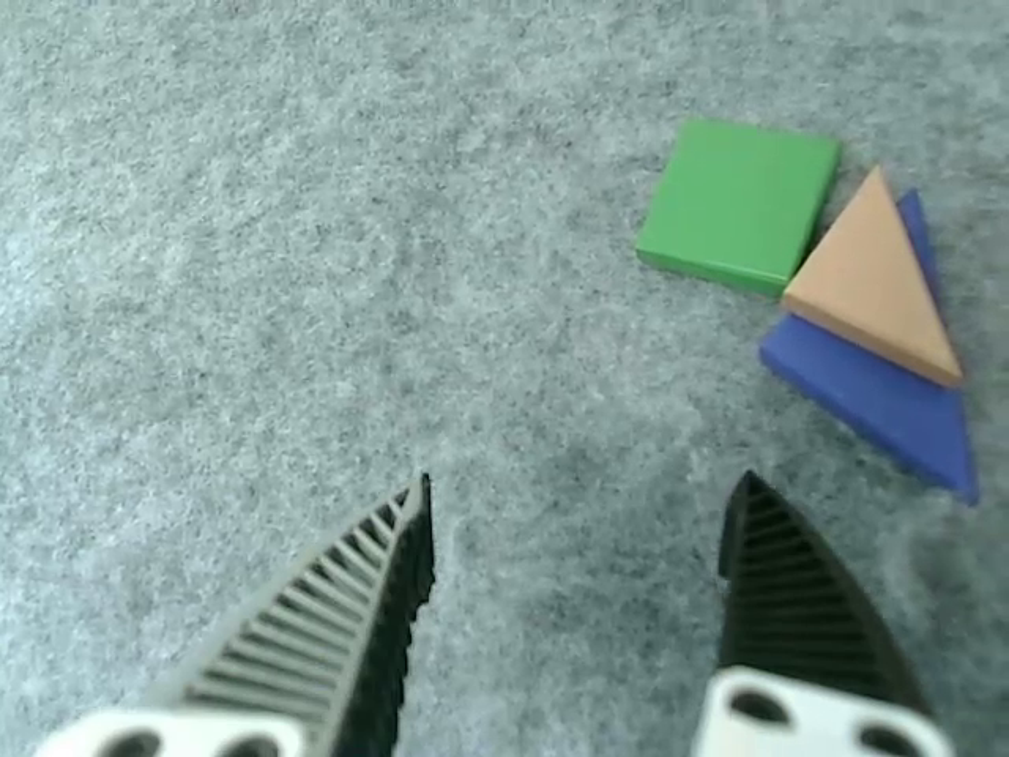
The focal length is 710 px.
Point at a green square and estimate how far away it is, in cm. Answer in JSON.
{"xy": [741, 193], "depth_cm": 16.3}
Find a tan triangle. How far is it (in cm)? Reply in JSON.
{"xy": [860, 287], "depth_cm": 14.2}
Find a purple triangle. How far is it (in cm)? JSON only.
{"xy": [905, 413], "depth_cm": 13.8}
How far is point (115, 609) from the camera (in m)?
0.185
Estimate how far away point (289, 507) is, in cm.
17.9
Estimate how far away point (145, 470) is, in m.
0.197
